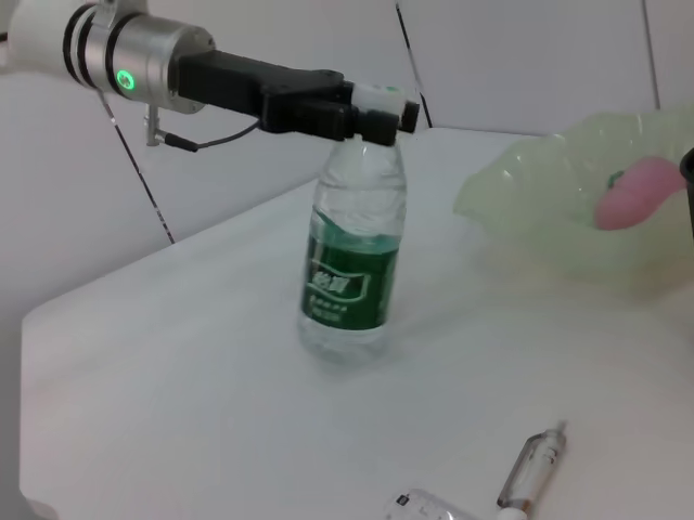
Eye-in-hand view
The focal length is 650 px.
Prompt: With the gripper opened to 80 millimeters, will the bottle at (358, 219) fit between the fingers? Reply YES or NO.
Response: YES

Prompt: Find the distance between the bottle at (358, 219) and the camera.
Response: 39.5 centimeters

